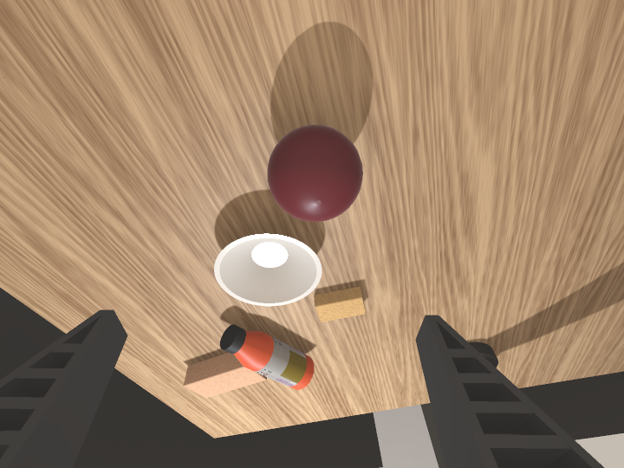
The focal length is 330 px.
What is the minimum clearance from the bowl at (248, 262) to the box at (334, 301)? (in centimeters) 3.5 cm
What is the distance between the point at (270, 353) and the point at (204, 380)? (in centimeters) 11.5 cm
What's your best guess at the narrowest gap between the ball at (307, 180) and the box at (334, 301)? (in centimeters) 13.9 cm
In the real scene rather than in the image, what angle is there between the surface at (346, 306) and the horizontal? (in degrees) 0°
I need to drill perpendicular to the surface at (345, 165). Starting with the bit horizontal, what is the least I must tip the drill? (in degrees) 39°
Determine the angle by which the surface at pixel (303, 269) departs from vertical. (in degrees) 48°
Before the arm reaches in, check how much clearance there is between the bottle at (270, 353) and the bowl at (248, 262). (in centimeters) 6.0 cm
